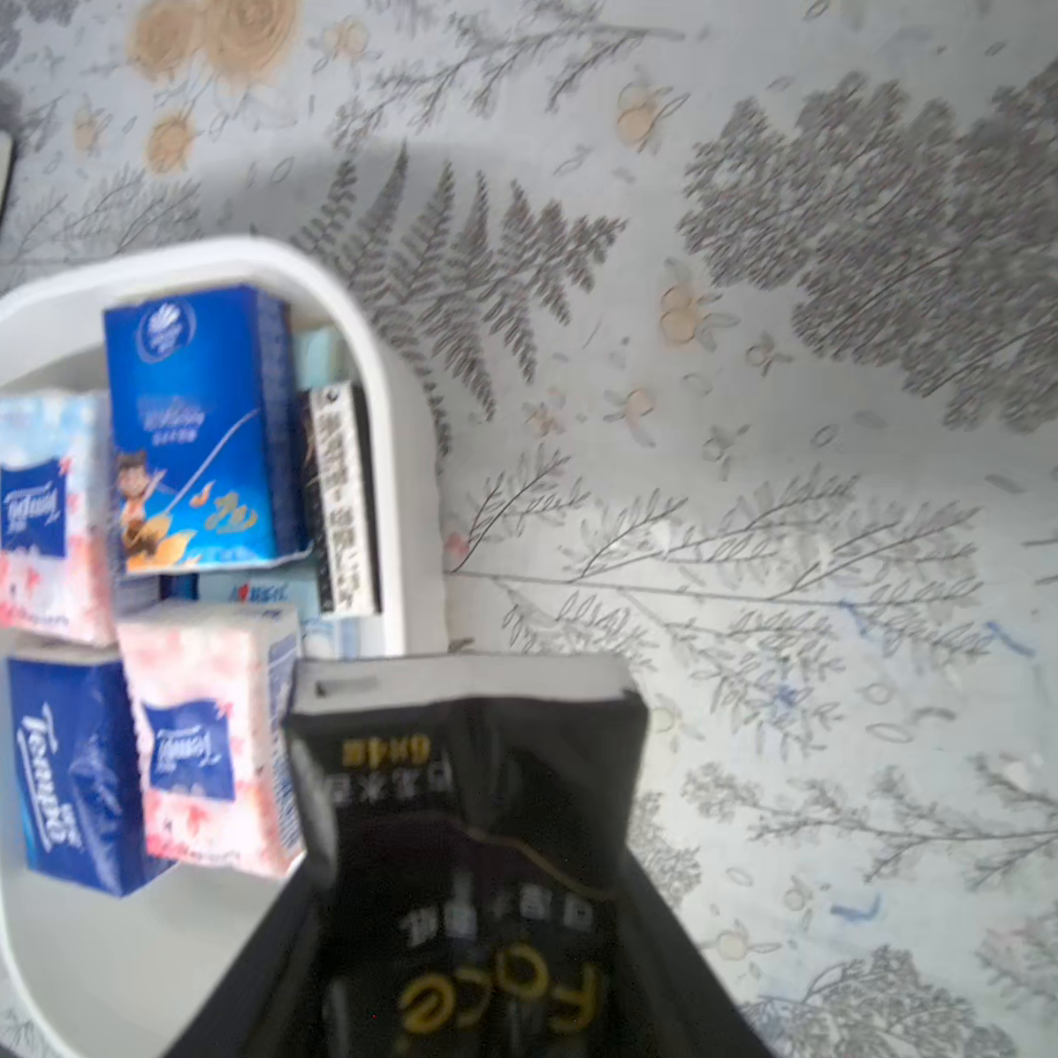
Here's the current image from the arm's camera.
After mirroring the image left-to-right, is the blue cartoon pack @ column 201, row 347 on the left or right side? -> Right
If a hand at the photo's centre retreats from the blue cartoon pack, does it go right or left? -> Right
